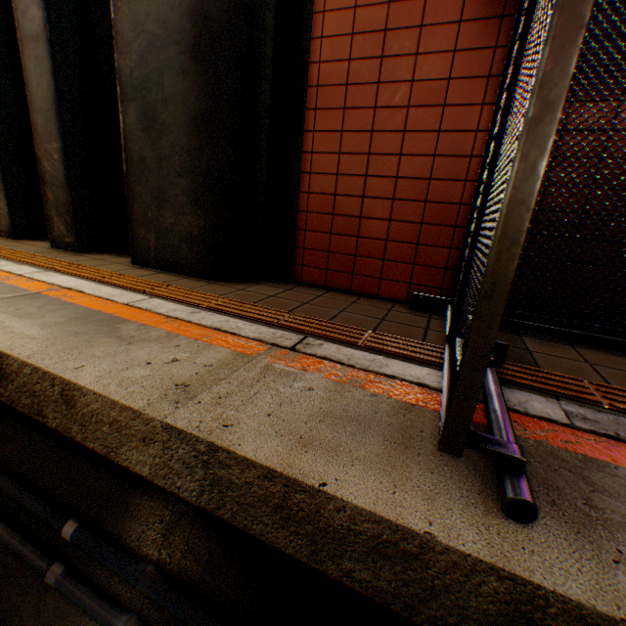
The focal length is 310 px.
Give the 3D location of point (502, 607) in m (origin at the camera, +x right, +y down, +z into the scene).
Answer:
(0.48, 0.75, 0.80)

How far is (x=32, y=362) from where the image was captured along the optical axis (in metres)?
1.47

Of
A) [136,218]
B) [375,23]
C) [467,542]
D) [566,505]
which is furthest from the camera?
[136,218]

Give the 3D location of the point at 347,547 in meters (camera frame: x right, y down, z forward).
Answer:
(0.11, 0.72, 0.96)

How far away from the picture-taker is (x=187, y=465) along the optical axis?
1.18 metres

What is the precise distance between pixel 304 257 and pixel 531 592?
119 inches

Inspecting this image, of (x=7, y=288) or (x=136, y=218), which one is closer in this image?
(x=7, y=288)

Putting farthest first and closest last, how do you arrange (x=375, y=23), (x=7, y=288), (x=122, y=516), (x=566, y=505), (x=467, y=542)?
(x=375, y=23)
(x=7, y=288)
(x=122, y=516)
(x=566, y=505)
(x=467, y=542)

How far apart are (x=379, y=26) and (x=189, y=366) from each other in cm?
311

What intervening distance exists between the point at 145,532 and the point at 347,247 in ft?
8.81

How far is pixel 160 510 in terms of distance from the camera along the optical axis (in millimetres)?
1359

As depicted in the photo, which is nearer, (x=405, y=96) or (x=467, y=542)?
(x=467, y=542)

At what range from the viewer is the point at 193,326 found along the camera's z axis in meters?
2.08

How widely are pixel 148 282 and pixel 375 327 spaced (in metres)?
2.15

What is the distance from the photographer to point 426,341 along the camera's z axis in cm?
217

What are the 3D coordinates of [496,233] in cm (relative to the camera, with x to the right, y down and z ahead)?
(46, -20, 78)

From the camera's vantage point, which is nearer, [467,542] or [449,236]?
[467,542]

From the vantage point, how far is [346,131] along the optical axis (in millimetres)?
2938

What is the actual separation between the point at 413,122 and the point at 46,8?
13.1 ft

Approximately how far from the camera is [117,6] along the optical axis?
9.58 ft

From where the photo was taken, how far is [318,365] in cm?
171

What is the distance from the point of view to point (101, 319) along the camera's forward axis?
6.69 feet

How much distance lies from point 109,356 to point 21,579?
3.69 ft
